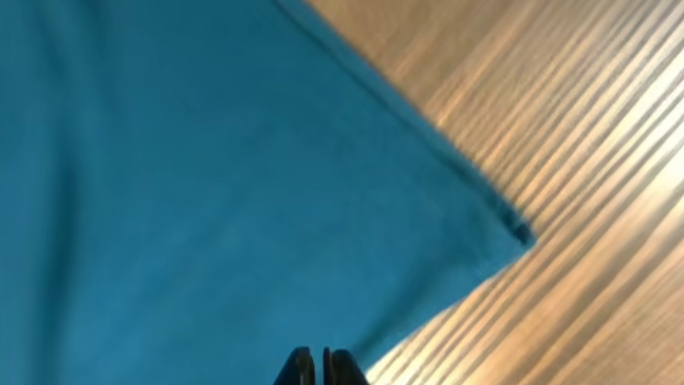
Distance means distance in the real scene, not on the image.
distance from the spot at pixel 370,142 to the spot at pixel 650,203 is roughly 0.15 meters
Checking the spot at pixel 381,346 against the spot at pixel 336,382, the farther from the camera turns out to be the spot at pixel 381,346.
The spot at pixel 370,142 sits 0.25 meters from the camera.
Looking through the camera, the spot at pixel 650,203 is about 0.25 meters away.
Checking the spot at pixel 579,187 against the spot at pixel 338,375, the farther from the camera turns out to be the spot at pixel 579,187.
